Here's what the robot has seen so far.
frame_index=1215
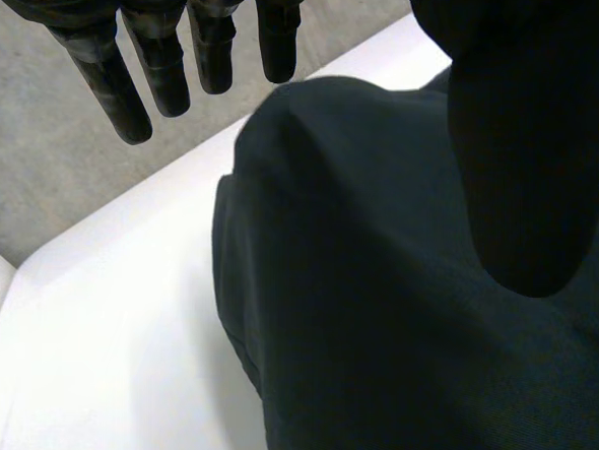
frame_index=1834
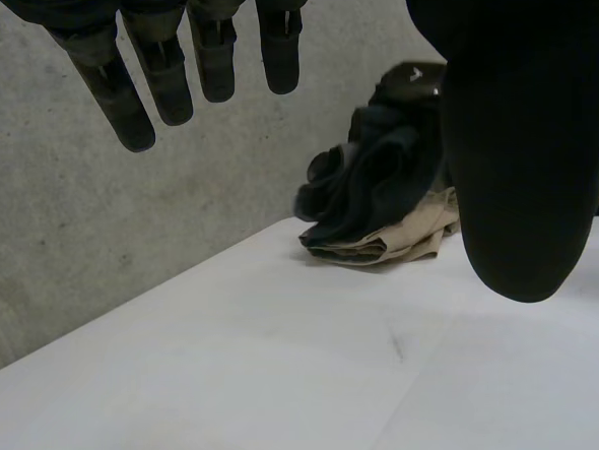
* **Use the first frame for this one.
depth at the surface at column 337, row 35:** 25.8 inches
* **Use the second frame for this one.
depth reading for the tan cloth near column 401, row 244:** 23.1 inches
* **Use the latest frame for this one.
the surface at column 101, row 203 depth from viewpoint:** 26.4 inches
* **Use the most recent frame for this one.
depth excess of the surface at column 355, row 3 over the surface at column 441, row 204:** 23.7 inches
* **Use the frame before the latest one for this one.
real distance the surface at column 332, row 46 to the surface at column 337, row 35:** 0.7 inches
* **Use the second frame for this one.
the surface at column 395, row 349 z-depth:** 16.3 inches
